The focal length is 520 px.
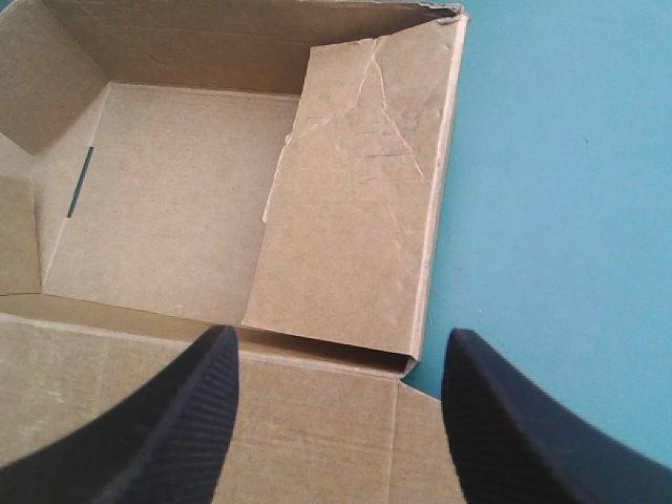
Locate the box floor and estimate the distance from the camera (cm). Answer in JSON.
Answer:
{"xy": [169, 201], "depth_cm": 38.0}

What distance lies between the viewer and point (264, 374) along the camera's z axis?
0.231 m

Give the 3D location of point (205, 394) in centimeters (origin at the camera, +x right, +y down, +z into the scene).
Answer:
(-2.4, 3.0, 9.5)

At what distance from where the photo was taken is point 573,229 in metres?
0.334

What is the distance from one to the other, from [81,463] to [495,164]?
330 mm

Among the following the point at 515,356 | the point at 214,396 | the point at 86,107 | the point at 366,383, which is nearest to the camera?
the point at 214,396

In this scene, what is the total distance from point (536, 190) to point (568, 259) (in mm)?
50

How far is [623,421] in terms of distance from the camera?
29.8cm

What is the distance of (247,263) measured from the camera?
1.176ft

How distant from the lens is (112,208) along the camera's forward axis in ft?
1.259

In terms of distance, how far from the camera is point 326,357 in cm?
24.3

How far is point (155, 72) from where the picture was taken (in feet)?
1.299

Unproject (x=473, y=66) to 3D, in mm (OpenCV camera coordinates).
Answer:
(100, -117, 378)

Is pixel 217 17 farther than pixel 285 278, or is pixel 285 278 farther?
pixel 217 17

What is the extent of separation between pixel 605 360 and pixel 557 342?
0.028m

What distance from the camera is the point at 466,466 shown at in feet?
0.342

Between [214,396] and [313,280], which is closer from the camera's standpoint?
[214,396]

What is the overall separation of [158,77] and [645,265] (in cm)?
36.4
